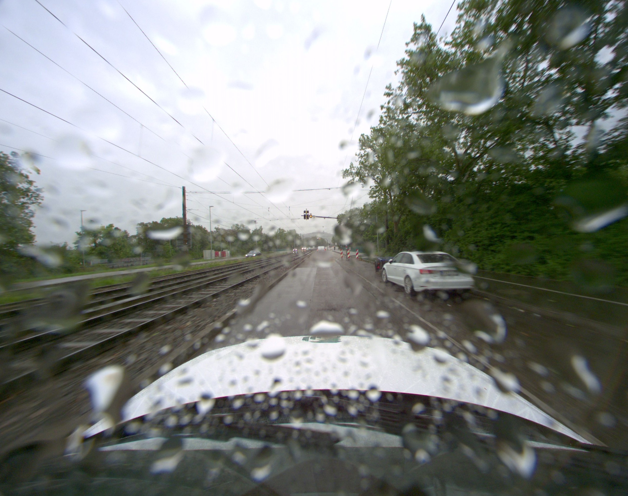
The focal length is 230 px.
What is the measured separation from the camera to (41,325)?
15.4 ft

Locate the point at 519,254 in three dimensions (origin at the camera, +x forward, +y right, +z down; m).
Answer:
(10.26, 8.78, 0.36)

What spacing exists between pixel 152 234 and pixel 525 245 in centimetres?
6289

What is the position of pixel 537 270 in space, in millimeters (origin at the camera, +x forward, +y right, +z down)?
(9041, 8419, 905)

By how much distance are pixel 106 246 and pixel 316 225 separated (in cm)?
3568

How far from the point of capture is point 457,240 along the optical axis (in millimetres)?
14405

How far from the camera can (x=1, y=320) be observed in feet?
19.0

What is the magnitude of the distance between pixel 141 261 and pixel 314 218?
33.6m

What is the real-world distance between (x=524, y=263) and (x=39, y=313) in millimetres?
16298

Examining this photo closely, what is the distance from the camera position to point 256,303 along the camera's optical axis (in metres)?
6.43

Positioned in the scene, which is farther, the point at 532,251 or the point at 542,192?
the point at 542,192

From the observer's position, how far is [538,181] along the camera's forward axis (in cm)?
1405

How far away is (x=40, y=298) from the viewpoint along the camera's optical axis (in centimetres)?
771

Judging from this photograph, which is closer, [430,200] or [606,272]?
[606,272]

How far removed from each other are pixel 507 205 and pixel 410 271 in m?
10.6

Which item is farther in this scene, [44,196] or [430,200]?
[44,196]

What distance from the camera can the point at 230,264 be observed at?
929 inches

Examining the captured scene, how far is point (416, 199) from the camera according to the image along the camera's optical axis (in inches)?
871

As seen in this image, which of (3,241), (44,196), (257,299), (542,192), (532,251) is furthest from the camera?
(44,196)

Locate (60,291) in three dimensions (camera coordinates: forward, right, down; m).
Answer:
(8.69, -9.54, 1.65)

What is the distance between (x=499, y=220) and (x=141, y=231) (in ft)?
209

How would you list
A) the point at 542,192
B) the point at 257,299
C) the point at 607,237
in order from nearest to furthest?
the point at 257,299 < the point at 607,237 < the point at 542,192

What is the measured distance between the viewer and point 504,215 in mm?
11675
